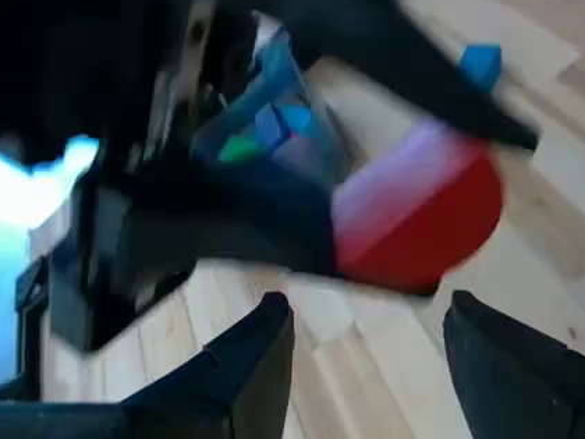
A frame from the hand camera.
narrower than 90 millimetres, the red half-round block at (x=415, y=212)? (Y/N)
Y
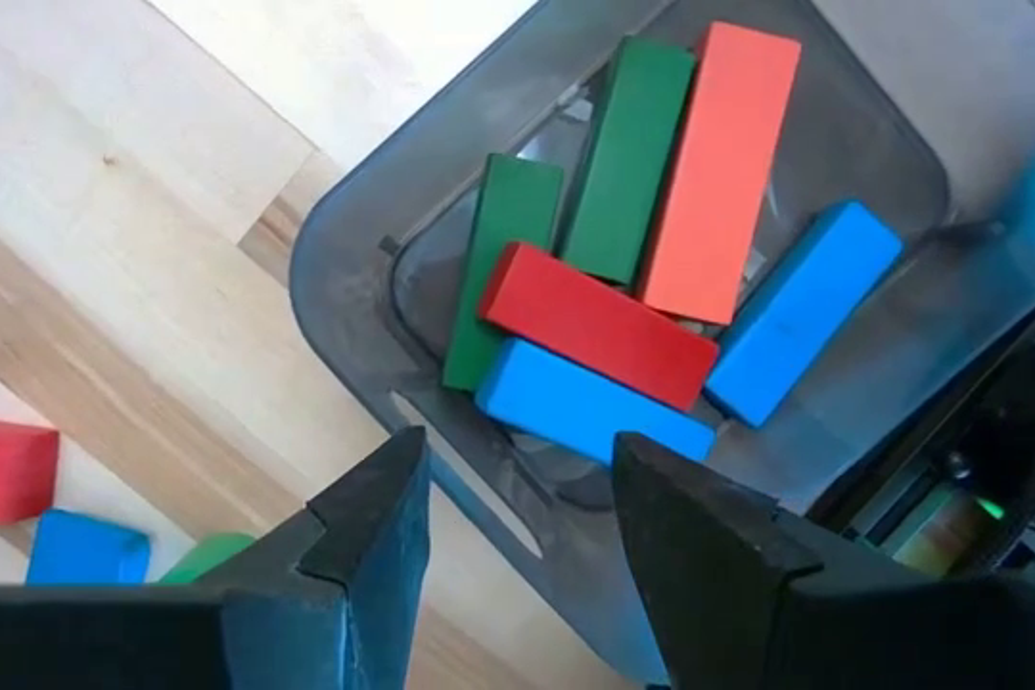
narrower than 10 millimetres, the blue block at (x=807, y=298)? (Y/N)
N
